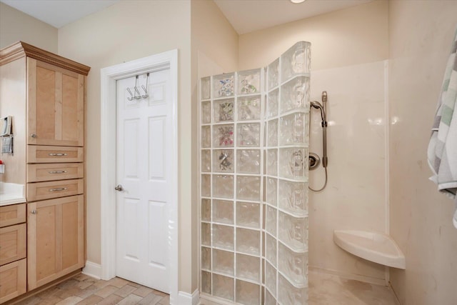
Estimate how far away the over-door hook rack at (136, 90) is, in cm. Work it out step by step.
Endpoints: (137, 75), (137, 100)
Real size ≈ 25.6 cm
Size in the image = 100 - 75 = 25 px
Focal length ≈ 210 px
Depth = focal length * real size / size in the image = 210 * 25.6 / 25 = 215.0 cm
